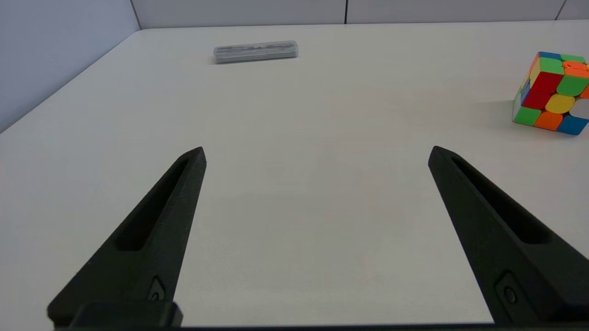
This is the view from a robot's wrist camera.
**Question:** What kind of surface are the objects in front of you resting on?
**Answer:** A plain, pale tabletop

**Question:** Given 13 centimeters, is point (362,295) nearer the camera than that? (Y/N)
**Answer:** N

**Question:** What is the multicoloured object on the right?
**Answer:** It's a scrambled puzzle cube, like a Rubik's Cube.

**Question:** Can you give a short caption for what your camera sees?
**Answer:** A gripper's two dark fingers reach over a nearly empty table with a couple of small objects near its far side.

